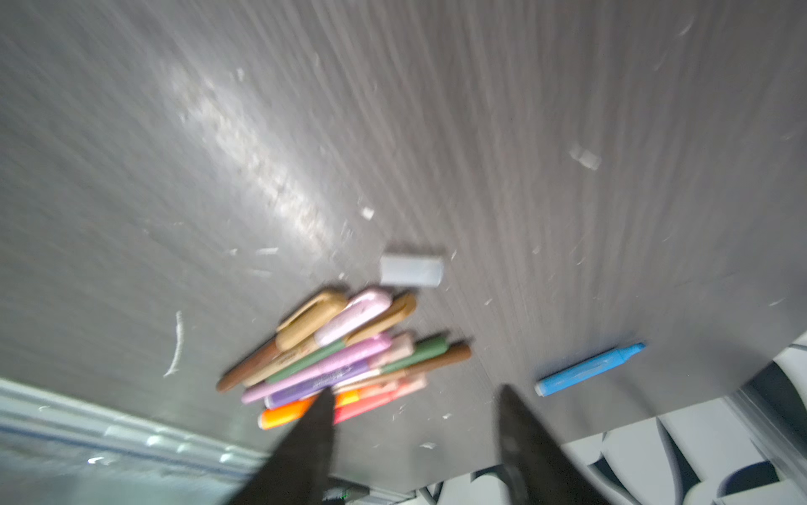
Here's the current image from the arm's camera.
how far forward along the gripper's pointing direction is the purple pen at pixel (281, 397) relative to the finger tips
Answer:
Approx. 0.088 m.
Where is the brown pen at pixel (458, 353) left-right relative to the gripper fingers, and how far?
Answer:
Best guess: 0.040 m to the right.
How far to go forward till I'm level with the brown pen at pixel (458, 353)?
Answer:
Approximately 0.112 m.
Which way is the pale lavender pen at pixel (376, 344) from the fingertips, left or right, and how far?
Answer:
About 0.025 m to the left, I think.
How much approach distance remains between the fingertips and the pale lavender pen at pixel (376, 344)?
Answer:
About 0.089 m.
Side offset from my fingertips to the purple pen at pixel (281, 397)?
Answer:
Estimate: 0.105 m to the left.
